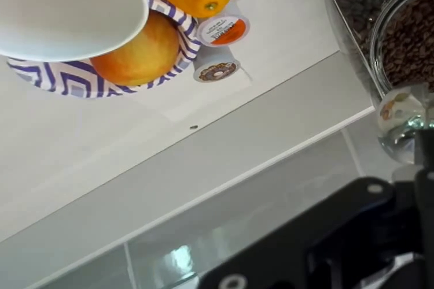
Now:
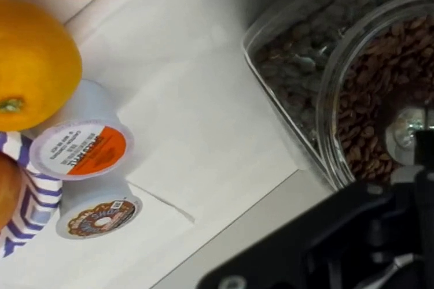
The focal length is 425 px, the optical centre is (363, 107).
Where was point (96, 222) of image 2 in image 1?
[214, 73]
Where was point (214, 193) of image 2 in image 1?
[269, 65]
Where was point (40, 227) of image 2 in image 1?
[181, 71]
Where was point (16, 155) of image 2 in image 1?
[186, 28]
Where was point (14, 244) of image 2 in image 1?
[164, 78]
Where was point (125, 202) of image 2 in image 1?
[233, 63]
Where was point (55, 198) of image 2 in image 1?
[194, 55]
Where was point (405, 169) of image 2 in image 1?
on the gripper
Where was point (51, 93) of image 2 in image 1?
[226, 0]
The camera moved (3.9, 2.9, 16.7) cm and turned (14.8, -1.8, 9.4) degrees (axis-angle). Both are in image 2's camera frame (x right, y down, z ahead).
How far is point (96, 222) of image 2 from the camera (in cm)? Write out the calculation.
Match in image 1: (214, 73)
Lens distortion: small
With the camera's turn undone = (214, 73) rotated by (-14.8, 1.8, -9.4) degrees = (232, 207)
Shift in x = 232 - 96 = 136 px
Pixels from centre = 232 - 363 = -131 px
Depth = (focal length * move right - pixels from centre * move ahead) / shift = (425 * 3.9 - (-131) * 16.7) / 136 = (1657.5 - (-2187.7)) / 136 = 3845.2 / 136 = 28.3 cm
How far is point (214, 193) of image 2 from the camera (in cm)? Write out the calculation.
Match in image 1: (269, 65)
Lens distortion: small
With the camera's turn undone = (269, 65) rotated by (-14.8, 1.8, -9.4) degrees = (285, 190)
Shift in x = 285 - 214 = 71 px
Pixels from centre = 285 - 363 = -78 px
Depth = (focal length * move right - pixels from centre * move ahead) / shift = (425 * 3.9 - (-78) * 16.7) / 71 = (1657.5 - (-1302.6)) / 71 = 2960.1 / 71 = 41.7 cm
